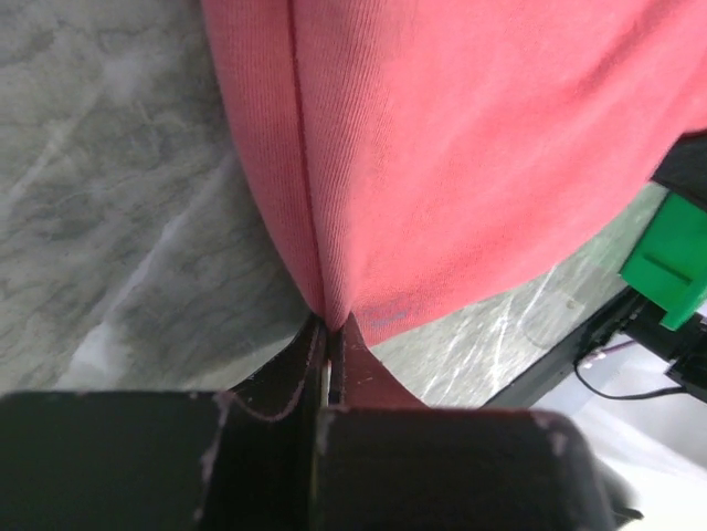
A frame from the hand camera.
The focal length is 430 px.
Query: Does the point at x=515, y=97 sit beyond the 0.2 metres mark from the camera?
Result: no
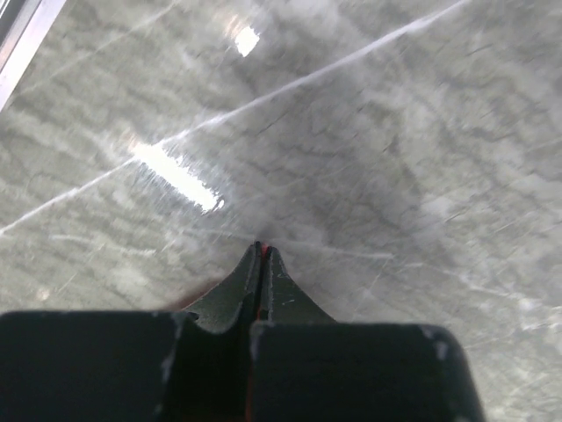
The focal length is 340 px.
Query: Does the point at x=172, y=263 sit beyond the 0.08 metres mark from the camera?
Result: yes
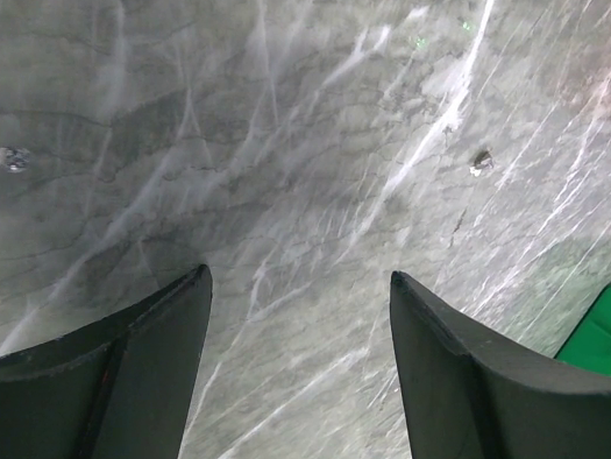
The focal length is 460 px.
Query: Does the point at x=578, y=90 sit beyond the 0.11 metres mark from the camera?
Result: yes
